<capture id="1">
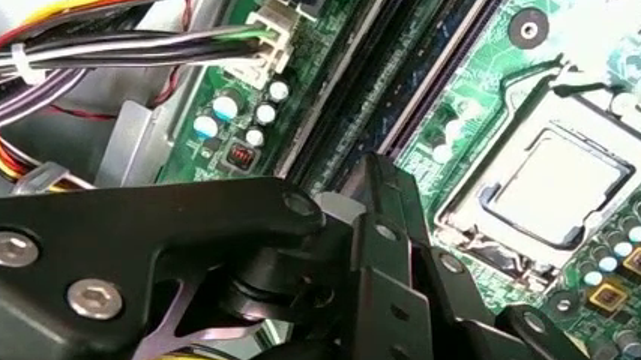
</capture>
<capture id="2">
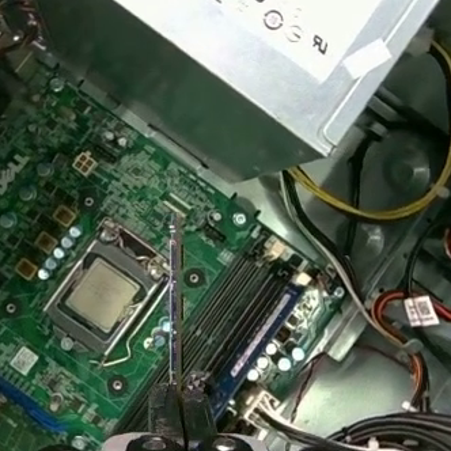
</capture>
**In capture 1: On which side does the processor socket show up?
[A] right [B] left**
A

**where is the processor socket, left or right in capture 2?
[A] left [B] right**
A

